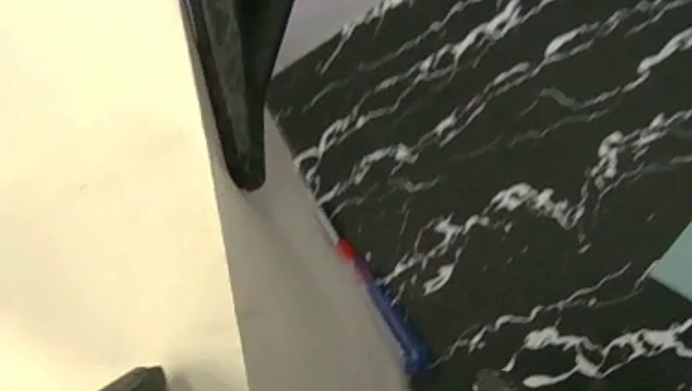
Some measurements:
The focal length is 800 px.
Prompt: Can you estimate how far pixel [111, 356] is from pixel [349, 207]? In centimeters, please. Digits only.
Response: 47.5

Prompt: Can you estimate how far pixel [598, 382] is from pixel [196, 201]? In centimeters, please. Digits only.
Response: 37.1

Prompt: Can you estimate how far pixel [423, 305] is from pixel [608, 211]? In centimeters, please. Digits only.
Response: 13.7

